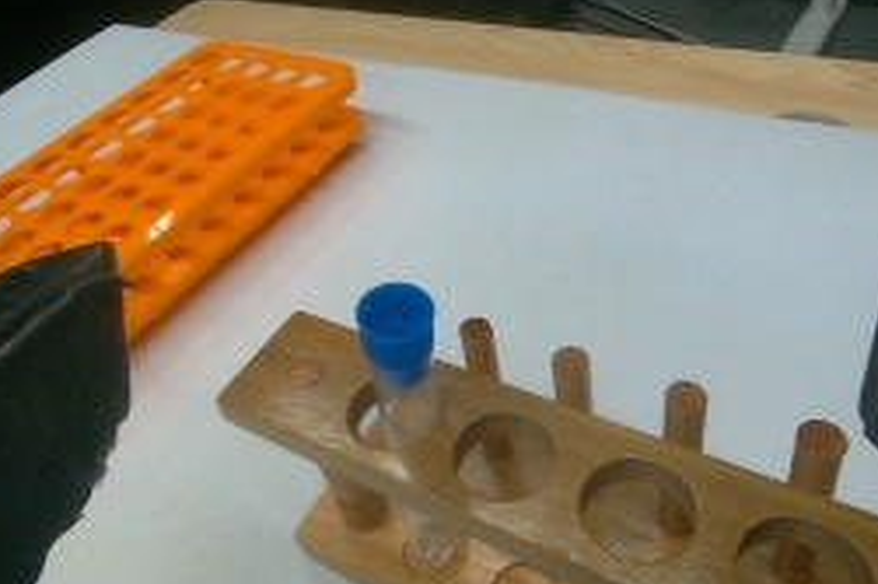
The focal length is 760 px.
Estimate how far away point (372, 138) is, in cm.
43.6
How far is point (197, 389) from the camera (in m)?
0.315
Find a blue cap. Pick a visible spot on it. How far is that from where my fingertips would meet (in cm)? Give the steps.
Where the fingertips would meet: pixel (475, 274), depth ≈ 11.2 cm
Blue cap: pixel (397, 309), depth ≈ 15.8 cm
Ahead = object depth − fingertip depth = 15.8 − 11.2 = 4.6 cm
Right of the fingertips ≈ -1.3 cm
Down from the fingertips ≈ 1.0 cm
Straight-line distance = √(ahead² + right² + down²) = √(4.6² + (-1.3)² + 1.0²) = 4.9 cm
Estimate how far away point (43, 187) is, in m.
0.373
